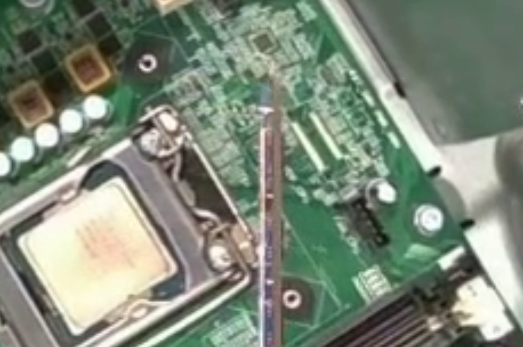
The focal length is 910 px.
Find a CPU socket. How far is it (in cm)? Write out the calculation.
Location: (133, 240)
Edge pixels: (60, 178), (149, 330)
Size in pixels = √((149 − 60)² + (330 − 178)²) = 176 px
Real size ≈ 4.6 cm
Distance from the camera = focal length × real size / size in pixels = 910 × 4.6 / 176 = 23.8 cm
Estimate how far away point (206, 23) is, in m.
0.251
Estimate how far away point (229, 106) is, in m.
0.249
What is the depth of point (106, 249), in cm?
23.8
